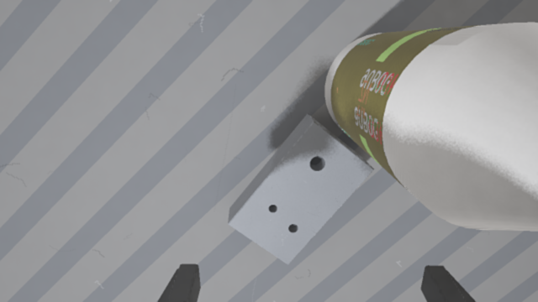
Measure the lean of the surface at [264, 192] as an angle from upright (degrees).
90
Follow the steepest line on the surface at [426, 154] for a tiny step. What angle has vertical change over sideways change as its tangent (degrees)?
62
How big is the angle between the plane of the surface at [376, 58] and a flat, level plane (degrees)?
90
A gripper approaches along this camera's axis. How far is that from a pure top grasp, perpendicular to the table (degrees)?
17
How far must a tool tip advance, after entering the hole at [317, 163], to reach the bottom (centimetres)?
1
